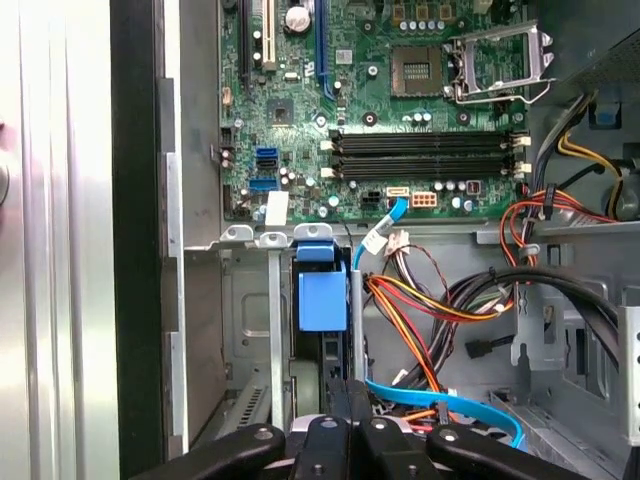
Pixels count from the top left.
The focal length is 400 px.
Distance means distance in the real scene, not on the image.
The point at (x=314, y=128) and the point at (x=299, y=53) sit about 6.3 centimetres from each other.
From the viewpoint of this photo, the point at (x=233, y=49) is 31.9 centimetres away.
The range from the camera to the point at (x=314, y=128) is 31.8 centimetres.
In this image, the depth of the point at (x=593, y=103) is roughly 32.1 centimetres.
